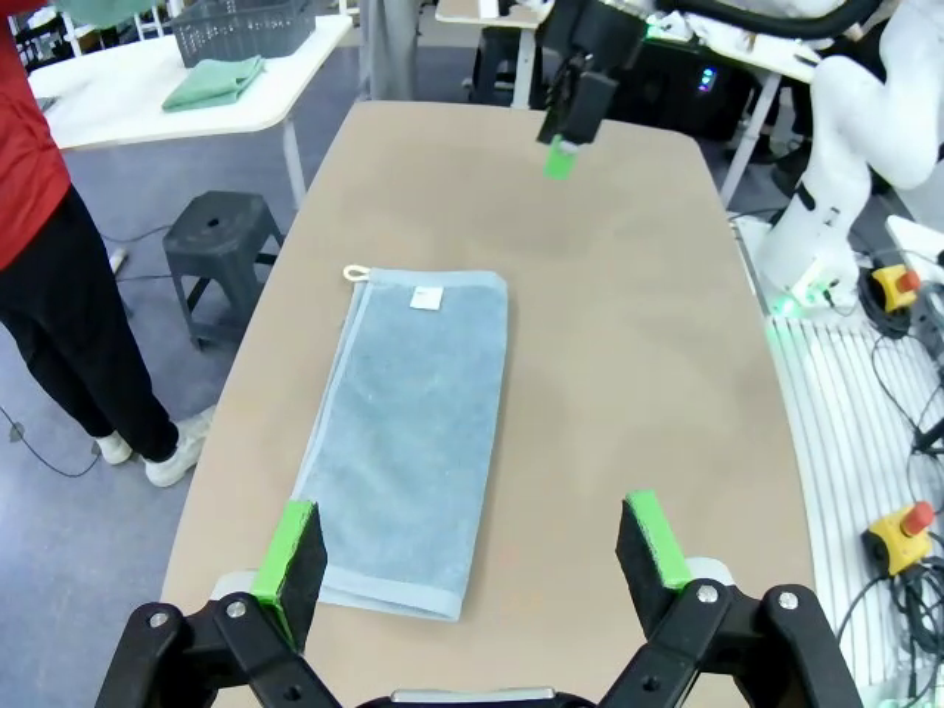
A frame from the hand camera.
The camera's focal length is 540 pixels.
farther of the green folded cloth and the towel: The green folded cloth
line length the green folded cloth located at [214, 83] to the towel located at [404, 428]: 31.5 inches
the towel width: 6.6 inches
